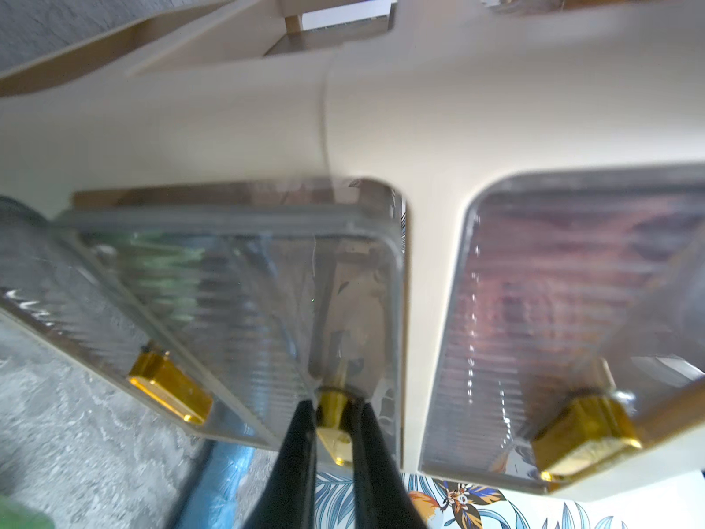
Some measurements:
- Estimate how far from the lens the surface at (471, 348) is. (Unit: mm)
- The surface at (471, 348) sits about 73 mm away.
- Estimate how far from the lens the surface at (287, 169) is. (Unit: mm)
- The surface at (287, 169) sits about 46 mm away.
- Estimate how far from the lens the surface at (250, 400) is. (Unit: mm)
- The surface at (250, 400) sits about 116 mm away.
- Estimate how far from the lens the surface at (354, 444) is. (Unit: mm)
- The surface at (354, 444) sits about 82 mm away.
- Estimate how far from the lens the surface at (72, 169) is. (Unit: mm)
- The surface at (72, 169) sits about 51 mm away.
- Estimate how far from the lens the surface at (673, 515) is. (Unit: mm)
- The surface at (673, 515) sits about 461 mm away.
